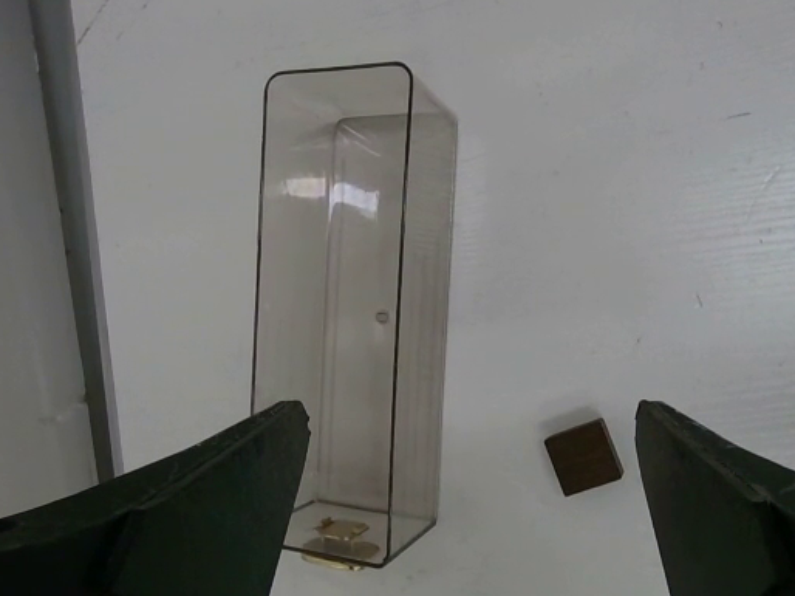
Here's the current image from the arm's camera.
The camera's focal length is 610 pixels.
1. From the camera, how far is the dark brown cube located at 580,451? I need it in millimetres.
approx. 295 mm
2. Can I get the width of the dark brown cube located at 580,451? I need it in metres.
approx. 0.031 m
